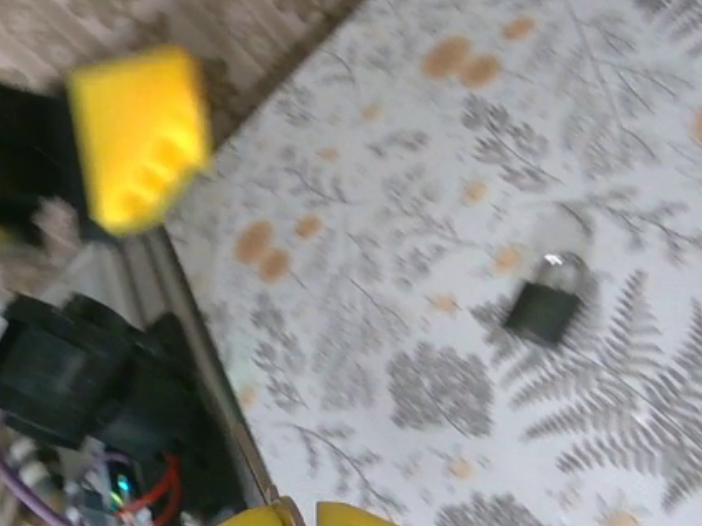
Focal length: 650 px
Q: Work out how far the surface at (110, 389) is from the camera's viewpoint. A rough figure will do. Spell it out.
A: three hundred eighty millimetres
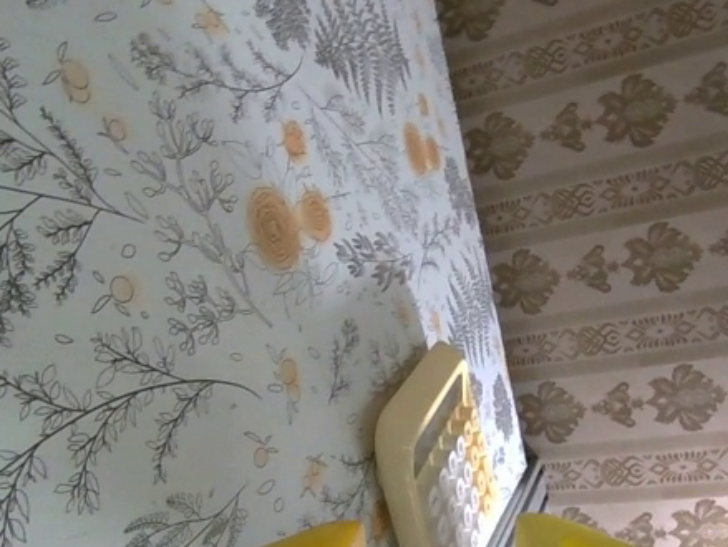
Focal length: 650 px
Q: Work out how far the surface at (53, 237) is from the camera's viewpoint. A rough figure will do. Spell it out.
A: one hundred ninety-nine millimetres
